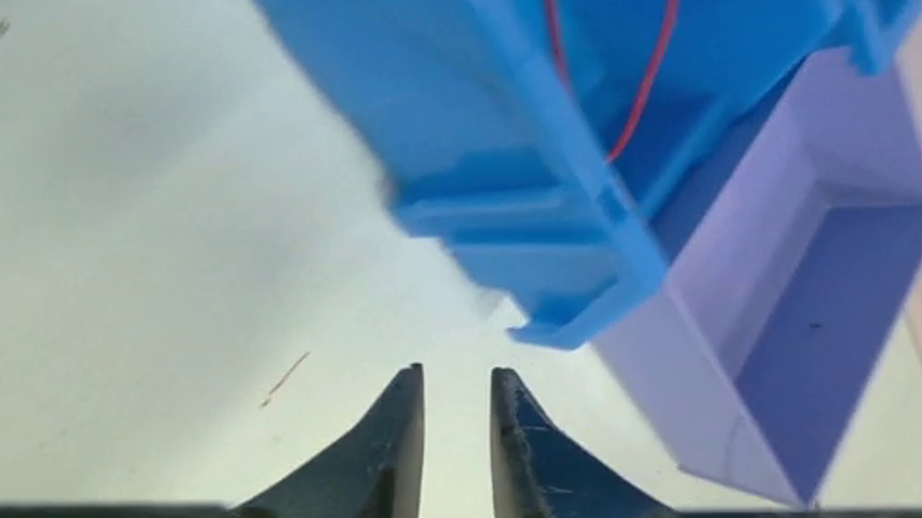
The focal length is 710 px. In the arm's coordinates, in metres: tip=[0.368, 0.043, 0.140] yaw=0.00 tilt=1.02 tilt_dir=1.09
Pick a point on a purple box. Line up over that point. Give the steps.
Purple box: pixel (797, 237)
Spot straight below the gripper: (243, 348)
Offset right in the image ≈ 0.363 m
Offset up in the image ≈ 0.049 m
Image right, in the arm's axes = (cos(yaw), sin(yaw)) = (cos(0.00), sin(0.00)) = (1.000, 0.000)
Image up, in the arm's axes = (-sin(yaw), cos(yaw)) = (0.000, 1.000)
Move = offset right × image right + offset up × image up = 0.363 × (1.000, 0.000) + 0.049 × (0.000, 1.000) = (0.363, 0.049) m
Target = tip + move = (0.368, 0.043) + (0.363, 0.049) = (0.731, 0.092) m
Distance to move = √(0.363² + 0.049²) = 0.366 m
Already lined up (within 0.02 m)? 0.366 ≥ 0.02, so no
